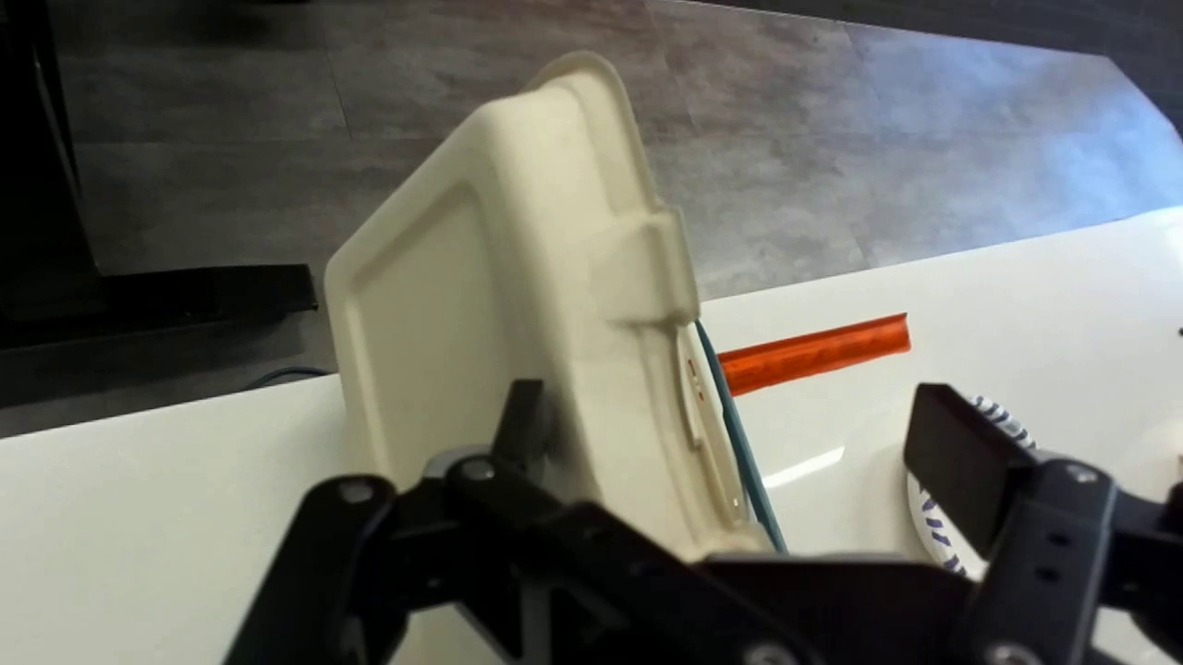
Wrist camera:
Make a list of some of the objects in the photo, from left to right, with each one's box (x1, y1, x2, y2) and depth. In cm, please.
- black metal stand: [0, 0, 317, 350]; 79.2 cm
- orange plastic strip: [719, 314, 911, 396]; 42.4 cm

